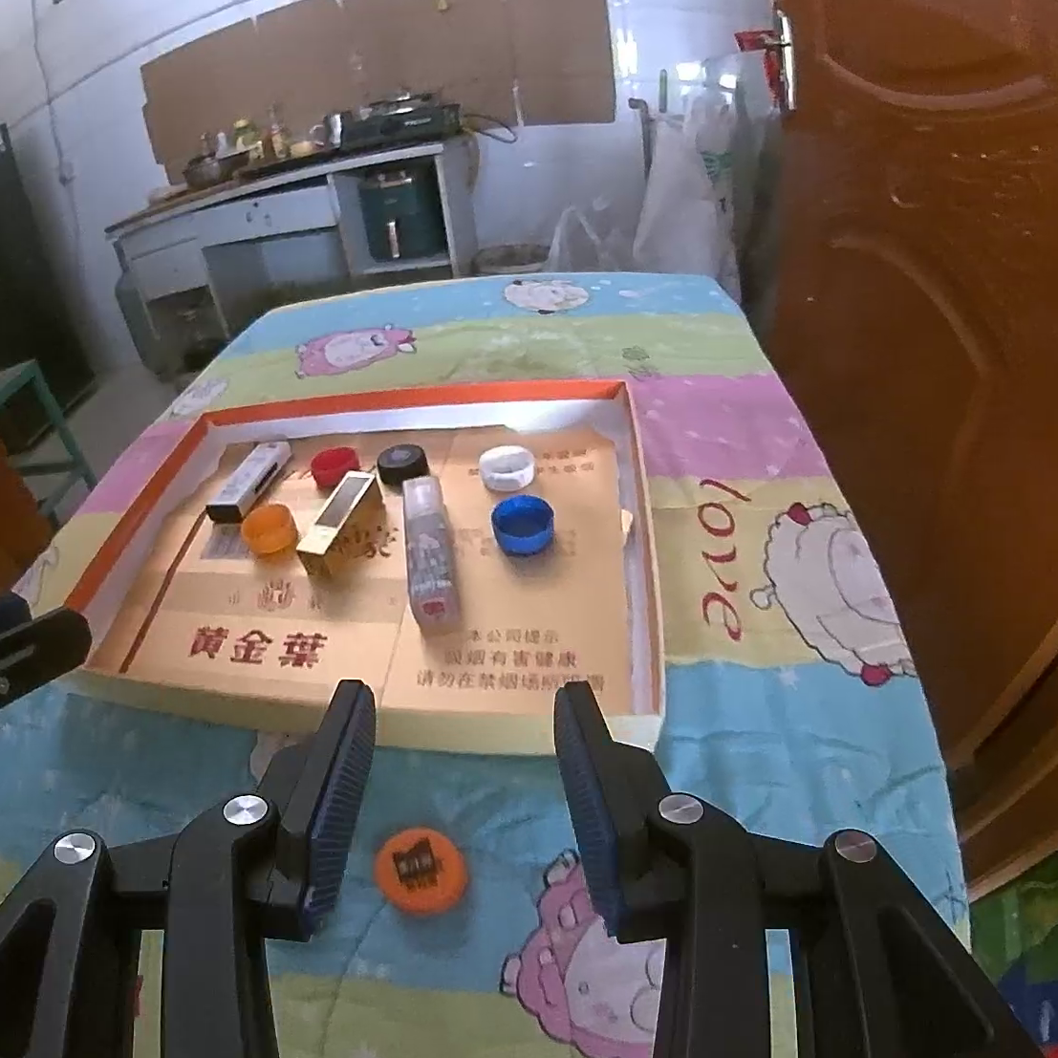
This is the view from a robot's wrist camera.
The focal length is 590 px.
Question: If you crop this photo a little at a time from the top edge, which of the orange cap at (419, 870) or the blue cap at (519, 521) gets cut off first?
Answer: the blue cap

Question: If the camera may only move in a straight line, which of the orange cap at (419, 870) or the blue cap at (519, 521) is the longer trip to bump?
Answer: the blue cap

